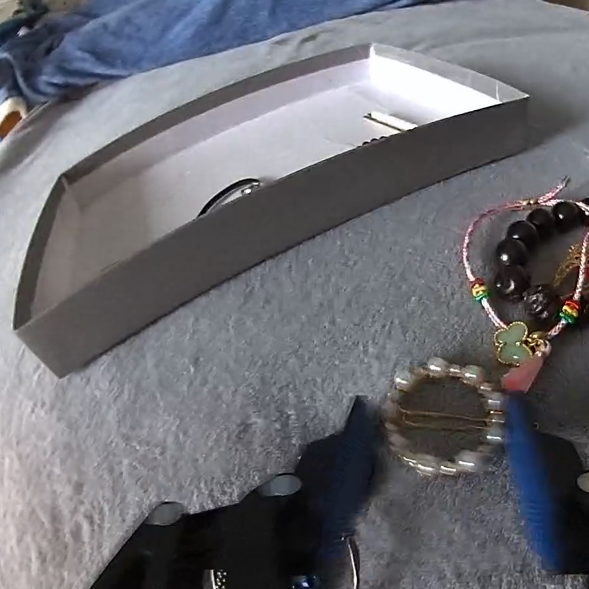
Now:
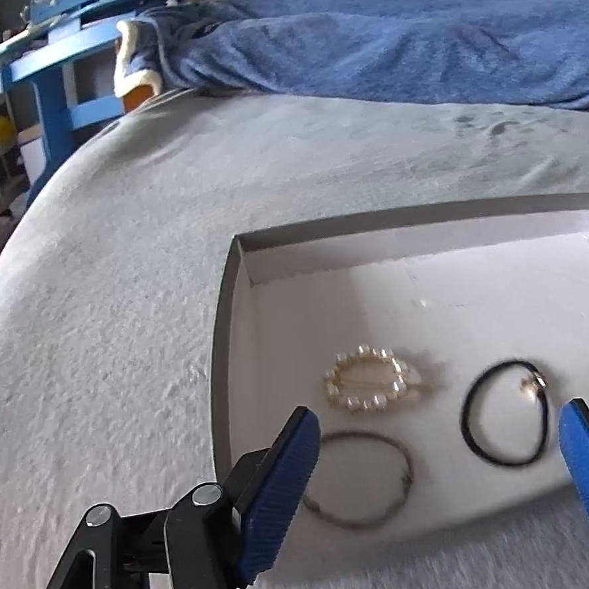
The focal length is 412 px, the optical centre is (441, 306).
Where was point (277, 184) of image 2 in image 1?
[111, 141]
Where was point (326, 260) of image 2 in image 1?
[126, 170]
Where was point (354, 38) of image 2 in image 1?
[182, 6]
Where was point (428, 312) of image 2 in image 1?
[192, 175]
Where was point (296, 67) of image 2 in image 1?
[137, 48]
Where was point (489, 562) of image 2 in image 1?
[192, 318]
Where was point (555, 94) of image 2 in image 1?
out of view
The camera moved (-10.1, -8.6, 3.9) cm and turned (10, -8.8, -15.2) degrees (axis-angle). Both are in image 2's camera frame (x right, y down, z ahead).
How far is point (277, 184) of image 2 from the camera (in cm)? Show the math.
Same point in image 1: (111, 141)
Lens distortion: too large to triangulate
Estimated depth: about 36.4 cm
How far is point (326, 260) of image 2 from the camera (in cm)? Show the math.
Same point in image 1: (126, 170)
Lens distortion: too large to triangulate
Estimated depth: about 25.1 cm
